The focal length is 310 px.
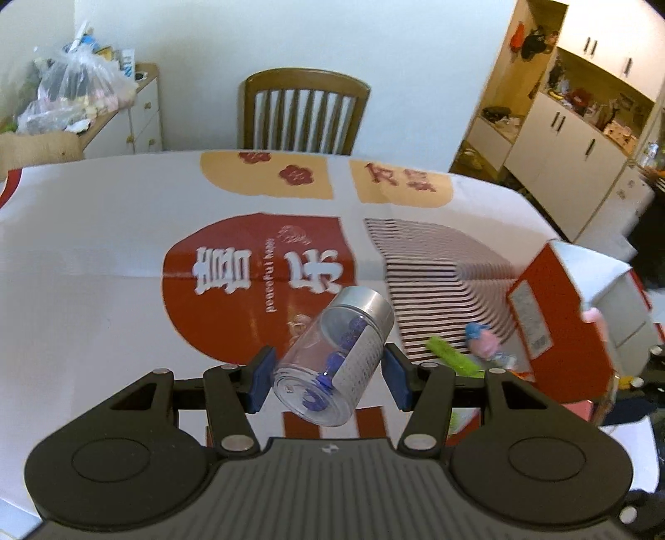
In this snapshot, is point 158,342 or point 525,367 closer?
point 158,342

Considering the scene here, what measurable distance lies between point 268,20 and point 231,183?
777mm

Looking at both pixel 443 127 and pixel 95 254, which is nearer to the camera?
pixel 95 254

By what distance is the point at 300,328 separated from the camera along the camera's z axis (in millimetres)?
300

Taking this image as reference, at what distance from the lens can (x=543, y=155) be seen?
1893mm

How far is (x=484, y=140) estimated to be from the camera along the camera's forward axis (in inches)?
99.29

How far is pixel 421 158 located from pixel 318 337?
54.35 inches

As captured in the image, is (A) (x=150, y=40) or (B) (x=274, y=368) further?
(A) (x=150, y=40)

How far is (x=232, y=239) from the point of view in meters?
0.36

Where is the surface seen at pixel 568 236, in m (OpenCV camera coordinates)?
(1.738, -0.297, 1.762)

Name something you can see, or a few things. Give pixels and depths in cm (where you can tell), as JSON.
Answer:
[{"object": "clear jar", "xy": [333, 362]}, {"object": "table", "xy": [83, 258], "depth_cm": 29.5}]

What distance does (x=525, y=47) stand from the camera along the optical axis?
73.94 inches

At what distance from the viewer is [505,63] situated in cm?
209.1

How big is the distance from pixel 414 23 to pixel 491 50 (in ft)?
1.22

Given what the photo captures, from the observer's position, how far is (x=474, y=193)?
56.9 cm

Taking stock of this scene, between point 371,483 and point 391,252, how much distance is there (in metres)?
0.35

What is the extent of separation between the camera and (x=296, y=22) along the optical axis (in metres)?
0.78

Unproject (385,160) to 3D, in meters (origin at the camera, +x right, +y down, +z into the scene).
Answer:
(0.246, -0.516, 1.295)
